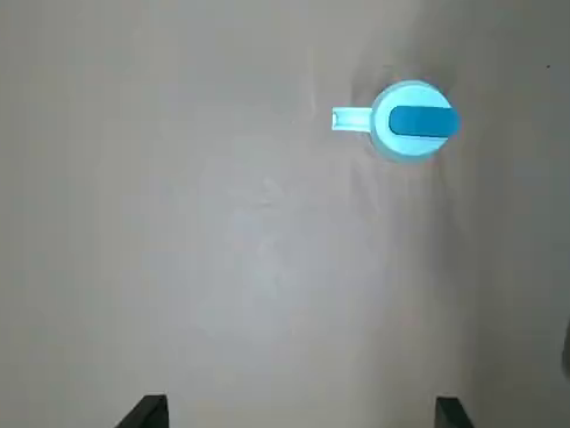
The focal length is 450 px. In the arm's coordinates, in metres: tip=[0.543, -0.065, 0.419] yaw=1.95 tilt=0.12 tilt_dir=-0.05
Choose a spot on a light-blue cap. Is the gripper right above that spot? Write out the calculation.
Light-blue cap: pixel (412, 121)
Going straight down, the gripper lands at: (345, 218)
Gap right in the image ≈ 0.057 m
Gap up in the image ≈ 0.105 m
Image right, in the arm's axes = (cos(yaw), sin(yaw)) = (cos(1.95), sin(1.95)) = (-0.370, 0.929)
Image up, in the arm's axes = (-sin(yaw), cos(yaw)) = (-0.929, -0.370)
Move = gap right × image right + gap up × image up = 0.057 × (-0.370, 0.929) + 0.105 × (-0.929, -0.370) = (-0.119, 0.014) m
Target = tip + move = (0.543, -0.065) + (-0.119, 0.014) = (0.424, -0.051) m
Length of the move = √((-0.119)² + 0.014²) = 0.120 m
Lined up (within 0.02 m)? 0.120 ≥ 0.02, so no
